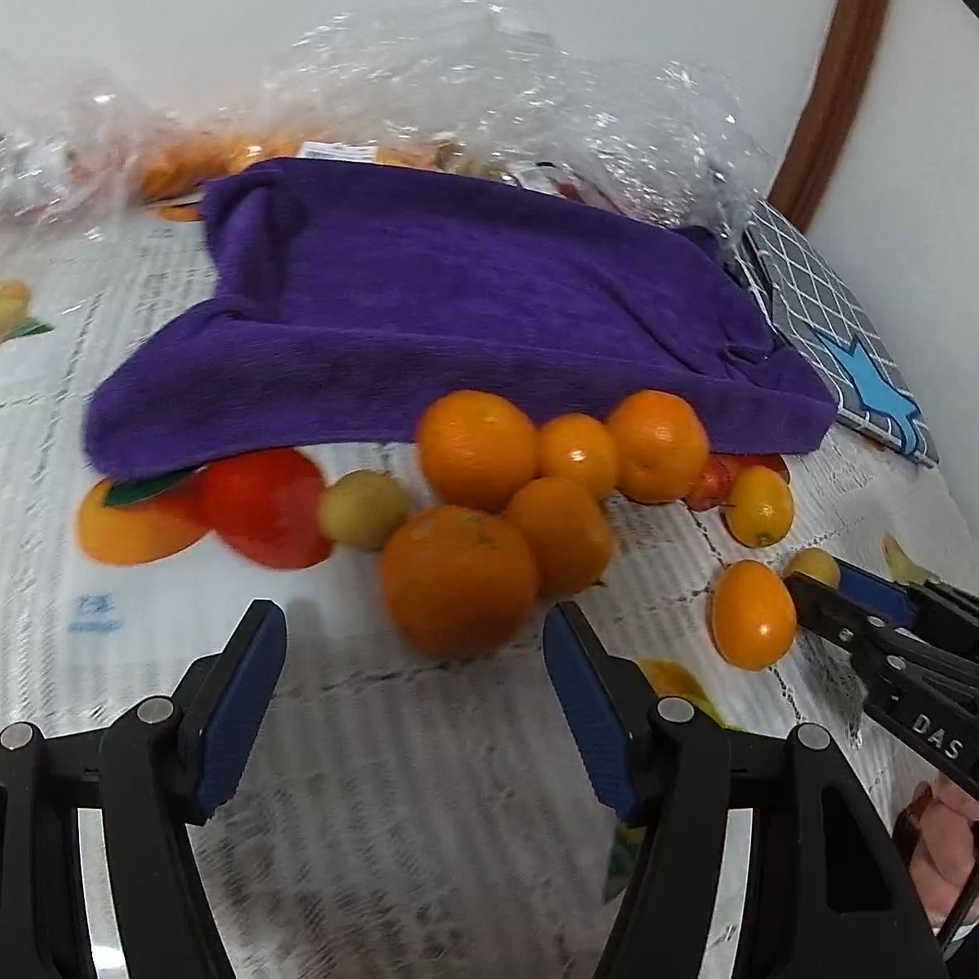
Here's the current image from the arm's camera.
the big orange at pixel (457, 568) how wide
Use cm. 3.9 cm.
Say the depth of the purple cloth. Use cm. 23.7 cm.
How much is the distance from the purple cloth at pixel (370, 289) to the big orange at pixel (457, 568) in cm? 16.8 cm.
